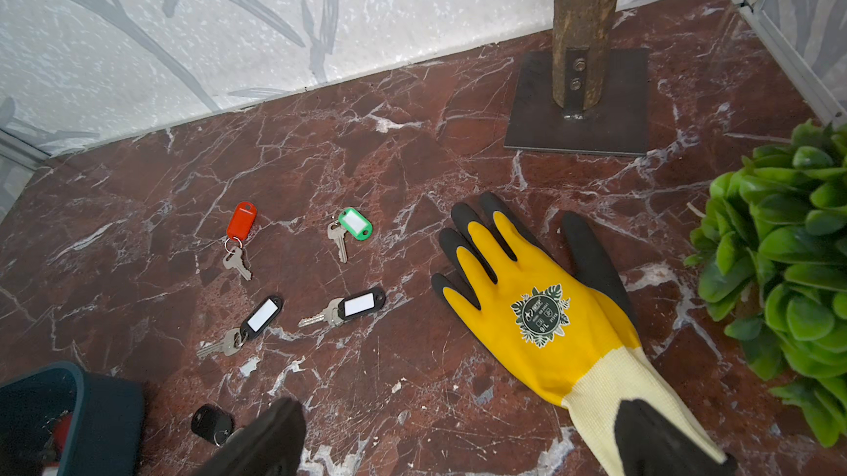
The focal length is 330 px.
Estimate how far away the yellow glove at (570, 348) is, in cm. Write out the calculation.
Physical size: about 9.8 cm
Edges: (528, 387), (627, 298)
Size in the image = sqrt((627 - 528)^2 + (387 - 298)^2) = 133 px
Distance = focal length * physical size / size in the image = 330 * 9.8 / 133 = 24.3 cm
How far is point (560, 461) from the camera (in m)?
0.238
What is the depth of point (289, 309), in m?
0.344
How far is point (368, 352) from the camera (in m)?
0.305
